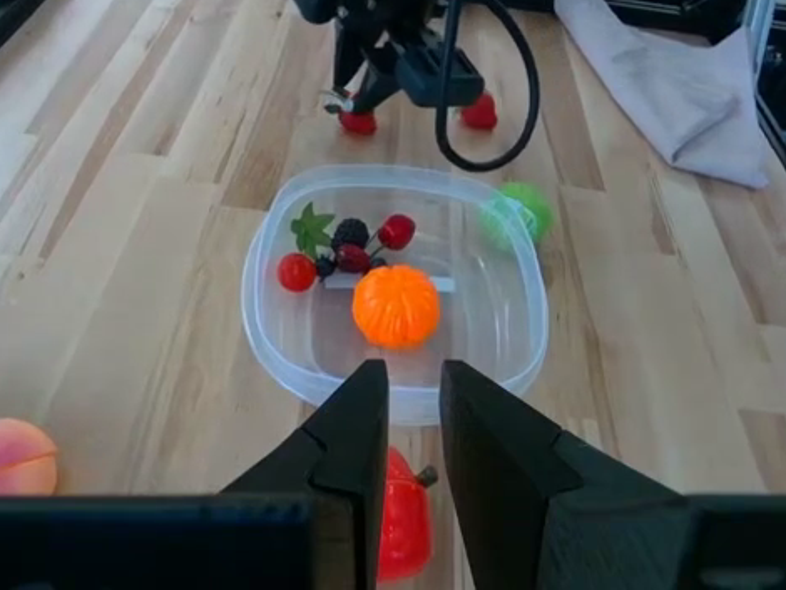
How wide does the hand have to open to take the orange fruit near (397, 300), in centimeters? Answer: ~5.0 cm
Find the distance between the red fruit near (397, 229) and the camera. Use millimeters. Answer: ~355 mm
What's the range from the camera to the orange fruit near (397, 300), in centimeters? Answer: ~31.3 cm
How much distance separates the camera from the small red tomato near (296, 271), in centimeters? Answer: ~34.3 cm
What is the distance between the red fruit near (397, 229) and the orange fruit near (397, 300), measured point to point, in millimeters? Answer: ~62 mm
